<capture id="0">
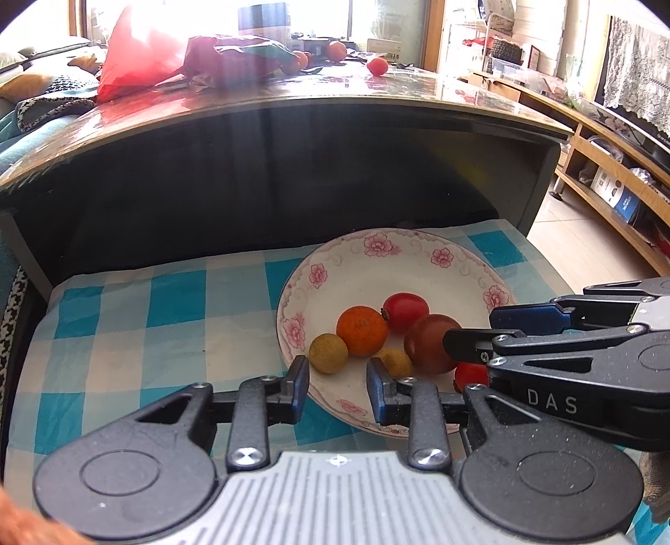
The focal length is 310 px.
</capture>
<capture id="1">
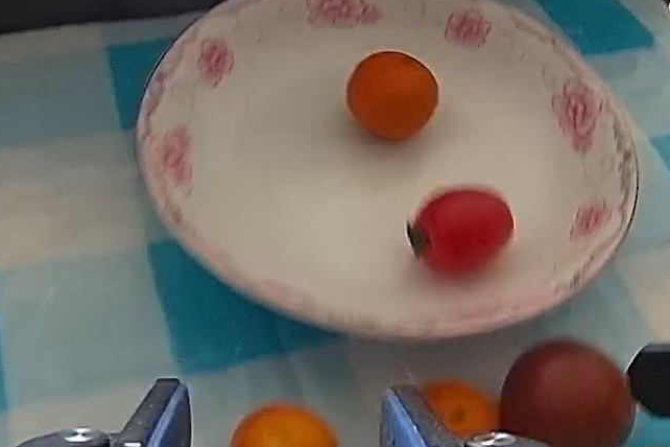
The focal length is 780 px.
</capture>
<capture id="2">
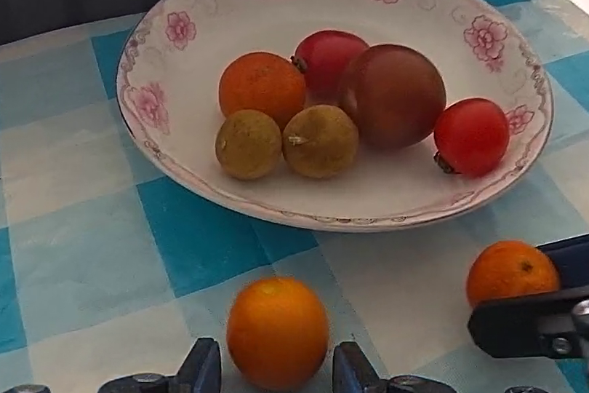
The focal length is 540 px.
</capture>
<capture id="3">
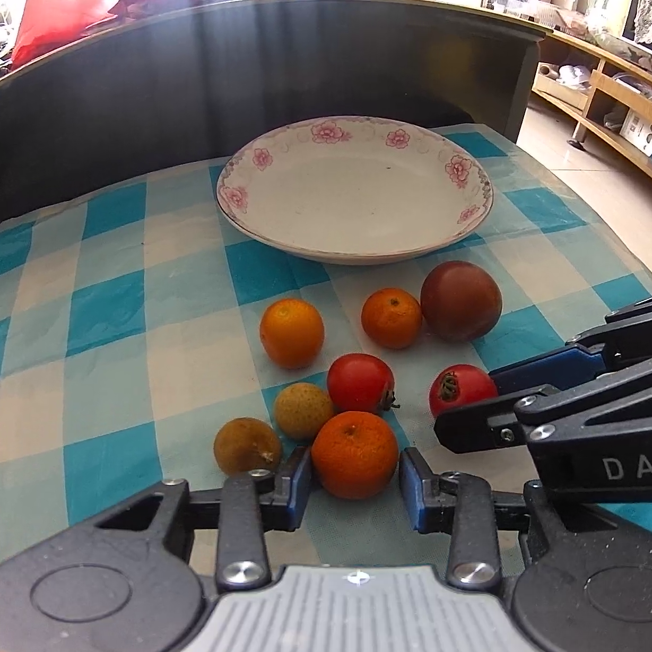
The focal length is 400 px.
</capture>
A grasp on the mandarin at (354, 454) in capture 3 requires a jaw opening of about 3.2 cm.
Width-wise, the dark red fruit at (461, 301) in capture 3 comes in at 4.2 cm.
